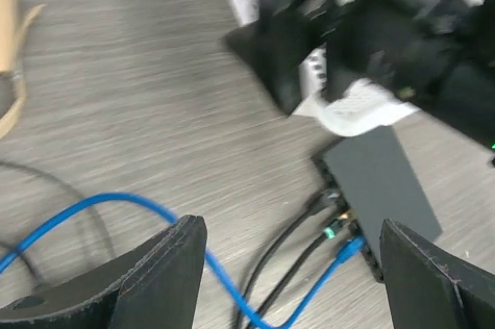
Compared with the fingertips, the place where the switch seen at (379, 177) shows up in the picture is higher.
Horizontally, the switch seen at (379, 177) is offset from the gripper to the right.
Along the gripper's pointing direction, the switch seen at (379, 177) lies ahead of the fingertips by 0.193 meters.
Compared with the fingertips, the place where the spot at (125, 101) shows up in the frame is higher.
